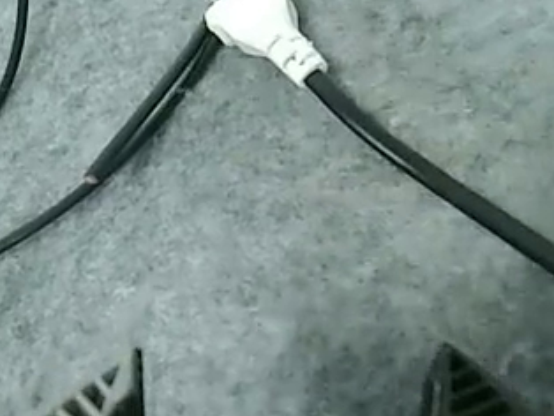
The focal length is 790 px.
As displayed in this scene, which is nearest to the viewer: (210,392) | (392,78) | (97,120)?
(210,392)

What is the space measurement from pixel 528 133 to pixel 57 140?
0.437ft

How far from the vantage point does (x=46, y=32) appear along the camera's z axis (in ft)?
0.86

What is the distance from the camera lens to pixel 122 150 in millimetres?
220

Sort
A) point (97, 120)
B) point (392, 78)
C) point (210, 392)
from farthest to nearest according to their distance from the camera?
point (97, 120) > point (392, 78) > point (210, 392)

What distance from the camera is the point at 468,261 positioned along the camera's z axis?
0.18m

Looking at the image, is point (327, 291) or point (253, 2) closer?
point (327, 291)

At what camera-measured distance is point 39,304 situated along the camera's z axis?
0.21m

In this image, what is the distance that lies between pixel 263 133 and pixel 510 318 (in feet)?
0.26

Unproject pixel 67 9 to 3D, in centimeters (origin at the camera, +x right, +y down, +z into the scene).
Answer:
(-6.9, -6.6, 26.4)

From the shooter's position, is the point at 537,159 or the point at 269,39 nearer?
the point at 537,159

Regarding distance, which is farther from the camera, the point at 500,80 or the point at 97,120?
the point at 97,120

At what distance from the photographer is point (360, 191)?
0.644 feet

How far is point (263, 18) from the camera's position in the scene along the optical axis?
0.702 feet

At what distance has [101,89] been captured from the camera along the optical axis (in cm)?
24.2

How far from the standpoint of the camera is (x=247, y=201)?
20.5cm

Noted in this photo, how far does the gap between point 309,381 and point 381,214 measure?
44 mm

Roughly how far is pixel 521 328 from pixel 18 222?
0.14 meters

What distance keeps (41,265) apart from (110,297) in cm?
2.6

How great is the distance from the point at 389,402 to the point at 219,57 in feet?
0.37

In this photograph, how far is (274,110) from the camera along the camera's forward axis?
0.22 meters

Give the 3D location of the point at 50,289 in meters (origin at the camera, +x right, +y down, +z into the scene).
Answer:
(-0.061, 0.022, 0.212)

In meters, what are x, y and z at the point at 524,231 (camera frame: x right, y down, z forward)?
(0.053, 0.005, 0.176)
